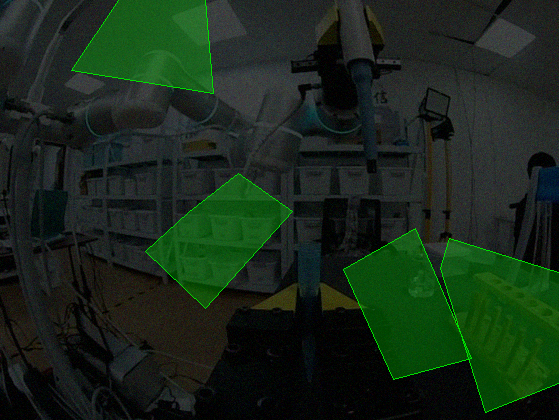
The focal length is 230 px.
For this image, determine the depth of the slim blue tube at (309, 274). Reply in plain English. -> Roughly 0.11 m.
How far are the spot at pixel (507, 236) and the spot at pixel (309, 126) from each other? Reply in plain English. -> Estimated: 2.98 m.
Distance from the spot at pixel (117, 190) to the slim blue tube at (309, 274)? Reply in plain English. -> It comes to 3.19 m.
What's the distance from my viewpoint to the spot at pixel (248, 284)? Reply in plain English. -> The spot at pixel (248, 284) sits about 2.10 m away.
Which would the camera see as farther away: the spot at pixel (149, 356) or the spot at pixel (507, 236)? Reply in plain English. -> The spot at pixel (507, 236) is the more distant one.
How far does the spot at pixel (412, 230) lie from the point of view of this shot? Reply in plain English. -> I'd say 2.03 m.
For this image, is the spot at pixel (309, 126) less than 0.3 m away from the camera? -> No
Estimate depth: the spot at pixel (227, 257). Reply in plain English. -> I'd estimate 2.23 m.
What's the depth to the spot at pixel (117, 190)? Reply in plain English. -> That's 2.47 m.
